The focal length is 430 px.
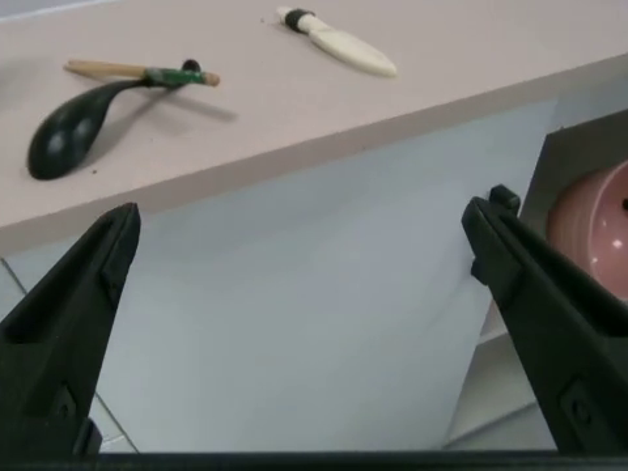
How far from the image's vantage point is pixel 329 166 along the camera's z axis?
275mm

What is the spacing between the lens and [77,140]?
22.9 cm

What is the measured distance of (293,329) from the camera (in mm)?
356

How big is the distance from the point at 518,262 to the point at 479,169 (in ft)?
0.857

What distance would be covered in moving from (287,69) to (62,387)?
312 millimetres

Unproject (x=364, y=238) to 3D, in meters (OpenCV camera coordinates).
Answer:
(0.038, 0.003, 0.331)

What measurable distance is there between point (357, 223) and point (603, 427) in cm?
24.4

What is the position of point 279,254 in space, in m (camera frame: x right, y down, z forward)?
(-0.024, 0.013, 0.299)

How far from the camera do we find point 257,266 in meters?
0.297

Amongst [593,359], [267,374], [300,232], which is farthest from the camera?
[267,374]

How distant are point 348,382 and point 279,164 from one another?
0.283 meters

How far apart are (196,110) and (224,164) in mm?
76

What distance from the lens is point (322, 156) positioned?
10.25 inches

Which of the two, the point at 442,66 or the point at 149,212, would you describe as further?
the point at 442,66

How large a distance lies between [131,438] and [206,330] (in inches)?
5.14

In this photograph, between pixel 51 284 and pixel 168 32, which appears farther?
pixel 168 32

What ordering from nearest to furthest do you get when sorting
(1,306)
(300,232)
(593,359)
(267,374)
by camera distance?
1. (593,359)
2. (1,306)
3. (300,232)
4. (267,374)

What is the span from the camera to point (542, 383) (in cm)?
9.5

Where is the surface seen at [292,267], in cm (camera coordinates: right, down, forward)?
(-1.6, 2.3, 31.4)

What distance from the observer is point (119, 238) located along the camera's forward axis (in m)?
0.104

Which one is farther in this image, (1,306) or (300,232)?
(300,232)

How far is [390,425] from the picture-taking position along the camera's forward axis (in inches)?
22.22

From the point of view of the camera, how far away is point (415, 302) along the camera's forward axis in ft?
1.371
